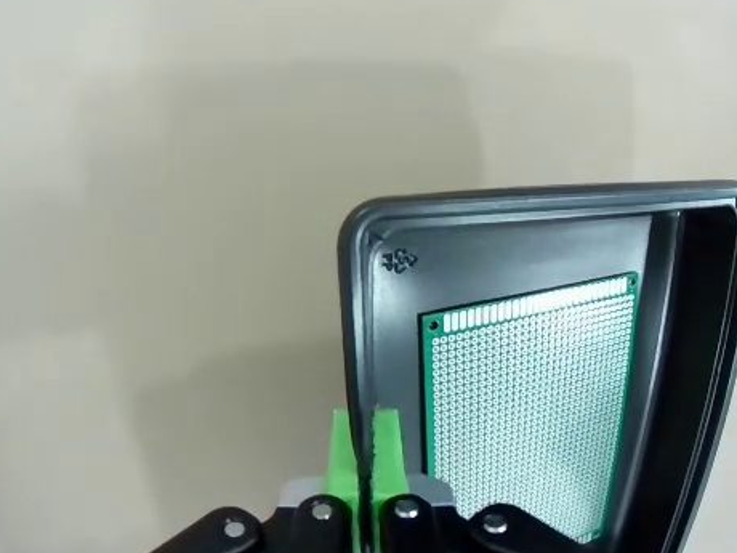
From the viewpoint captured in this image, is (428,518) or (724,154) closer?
(428,518)

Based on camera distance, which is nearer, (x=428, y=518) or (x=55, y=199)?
(x=428, y=518)

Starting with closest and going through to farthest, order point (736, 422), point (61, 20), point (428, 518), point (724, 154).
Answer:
1. point (428, 518)
2. point (61, 20)
3. point (724, 154)
4. point (736, 422)

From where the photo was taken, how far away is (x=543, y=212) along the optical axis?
0.124 meters

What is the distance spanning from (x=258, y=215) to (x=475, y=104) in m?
0.094

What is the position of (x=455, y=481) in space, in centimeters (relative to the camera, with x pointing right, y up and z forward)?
(2.6, -6.2, 16.4)

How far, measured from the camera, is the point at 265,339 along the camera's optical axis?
0.212 metres

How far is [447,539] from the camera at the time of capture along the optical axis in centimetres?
10.2

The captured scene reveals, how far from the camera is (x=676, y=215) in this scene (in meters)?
0.160

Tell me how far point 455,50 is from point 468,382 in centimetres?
12.9

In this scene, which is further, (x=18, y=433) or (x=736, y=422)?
(x=736, y=422)

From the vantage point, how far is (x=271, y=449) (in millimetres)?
222

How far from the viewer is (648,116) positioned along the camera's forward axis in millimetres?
243

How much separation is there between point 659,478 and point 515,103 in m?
0.155

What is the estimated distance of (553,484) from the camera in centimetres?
18.0

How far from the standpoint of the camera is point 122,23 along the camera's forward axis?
17.4cm

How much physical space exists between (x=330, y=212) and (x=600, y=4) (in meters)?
0.154

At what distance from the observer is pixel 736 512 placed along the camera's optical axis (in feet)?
1.116

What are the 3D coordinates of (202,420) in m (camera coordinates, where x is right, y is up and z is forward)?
(-0.064, -0.056, 0.211)

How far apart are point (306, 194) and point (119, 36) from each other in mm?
89

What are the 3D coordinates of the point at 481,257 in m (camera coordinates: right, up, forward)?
(0.029, 0.005, 0.148)

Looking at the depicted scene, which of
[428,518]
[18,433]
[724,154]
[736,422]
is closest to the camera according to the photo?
[428,518]

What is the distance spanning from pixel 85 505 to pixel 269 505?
78mm
